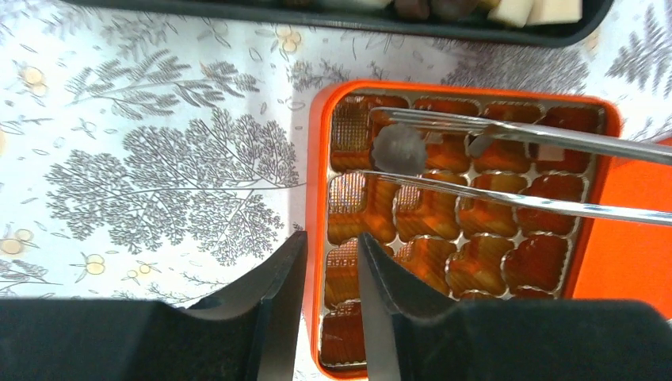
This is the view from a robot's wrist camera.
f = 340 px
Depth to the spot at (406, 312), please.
The camera is 65 mm from the spot at (406, 312).
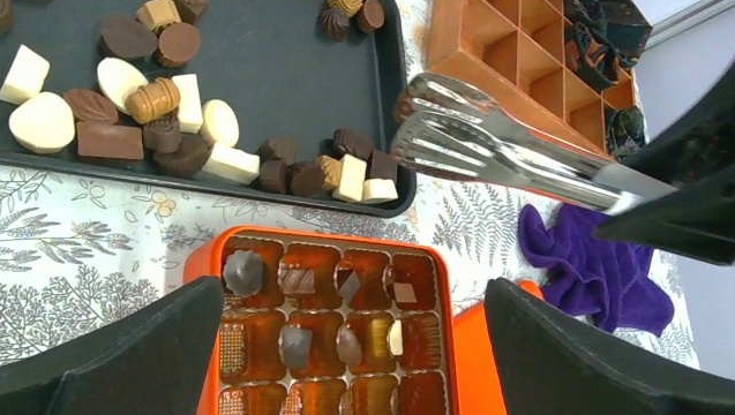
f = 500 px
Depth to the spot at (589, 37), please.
The camera is 629 mm from the spot at (589, 37).
